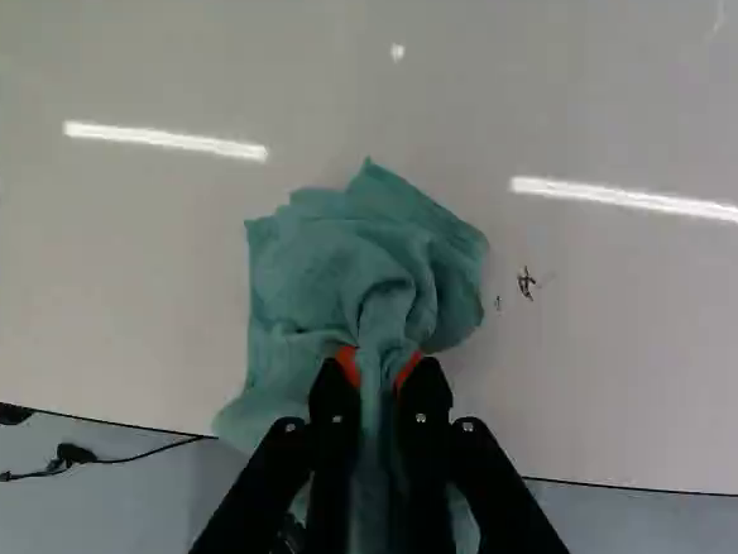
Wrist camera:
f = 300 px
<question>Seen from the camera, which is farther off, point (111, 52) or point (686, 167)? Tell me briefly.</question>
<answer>Between point (111, 52) and point (686, 167), the object deeper in the scene is point (111, 52).</answer>
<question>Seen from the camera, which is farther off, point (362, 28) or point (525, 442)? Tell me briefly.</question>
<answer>Between point (362, 28) and point (525, 442), the object deeper in the scene is point (362, 28).</answer>
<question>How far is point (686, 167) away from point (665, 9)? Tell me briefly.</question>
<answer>A string stretched from point (686, 167) to point (665, 9) would measure 0.14 m.</answer>
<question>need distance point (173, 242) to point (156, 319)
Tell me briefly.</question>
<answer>The segment joining point (173, 242) and point (156, 319) has a length of 0.06 m.</answer>
